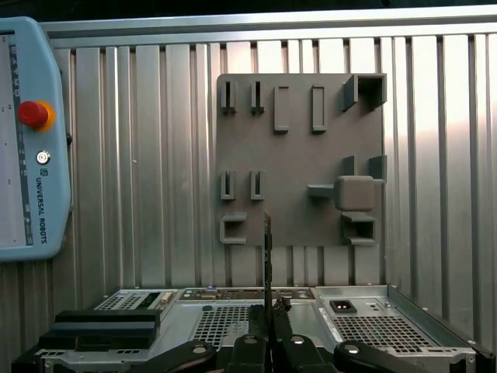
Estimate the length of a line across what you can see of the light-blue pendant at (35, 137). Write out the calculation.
Physical size: about 28.8 cm
Endpoints: (35, 21), (35, 259)
Apparent size = 259 - 21 = 238 px
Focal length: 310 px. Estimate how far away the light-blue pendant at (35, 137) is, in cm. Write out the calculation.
Distance = focal length * physical size / apparent size = 310 * 28.8 / 238 = 37.5 cm
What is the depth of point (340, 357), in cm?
10.6
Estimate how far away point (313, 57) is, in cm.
39.6
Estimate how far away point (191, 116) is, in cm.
39.7
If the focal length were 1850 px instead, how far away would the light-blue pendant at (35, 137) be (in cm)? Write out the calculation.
Distance = focal length * physical size / apparent size = 1850 * 28.8 / 238 = 223.9 cm
